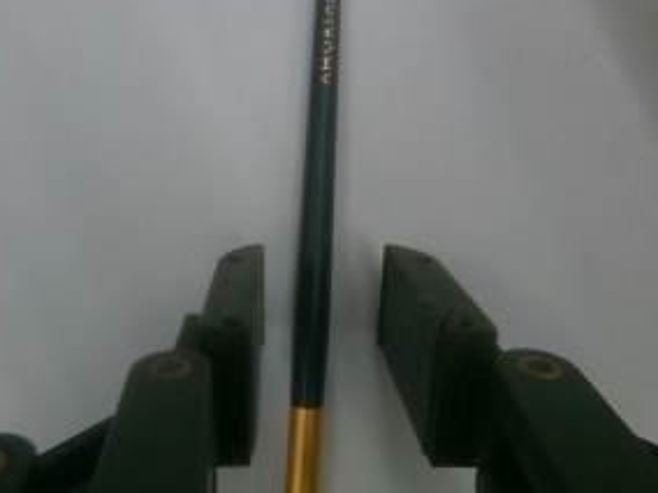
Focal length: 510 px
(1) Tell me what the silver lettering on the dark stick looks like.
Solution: The lettering on the dark stick is gold-coloured, not silver.
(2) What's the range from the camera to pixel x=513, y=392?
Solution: 0.065 metres
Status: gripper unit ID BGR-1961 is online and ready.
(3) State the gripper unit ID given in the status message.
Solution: The gripper unit ID is BGR-1961.
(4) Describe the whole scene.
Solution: A slim, dark stick with a gold-coloured section at its lower end lies on a plain, pale grey surface. The two dark jaws of a gripper are open on either side of it, not touching it.
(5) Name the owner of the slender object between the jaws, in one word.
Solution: Unknown
